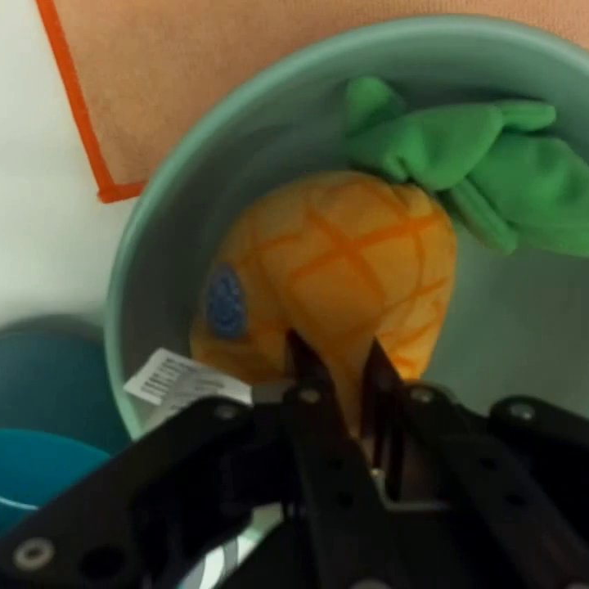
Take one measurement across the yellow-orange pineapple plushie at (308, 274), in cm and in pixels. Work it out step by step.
Physical size ≈ 6.5 cm
Edges: (227, 236), (437, 334)
Apparent size = √((437 − 227)² + (334 − 236)²) = 232 px
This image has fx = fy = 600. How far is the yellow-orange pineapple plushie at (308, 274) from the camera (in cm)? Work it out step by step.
Depth = focal length × physical size / apparent size = 600 × 6.5 / 232 = 16.8 cm
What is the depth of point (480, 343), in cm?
24.8
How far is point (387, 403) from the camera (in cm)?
13.3
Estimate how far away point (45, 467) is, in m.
0.28
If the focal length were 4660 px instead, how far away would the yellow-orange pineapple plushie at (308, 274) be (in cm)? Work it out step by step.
Depth = focal length × physical size / apparent size = 4660 × 6.5 / 232 = 130.6 cm
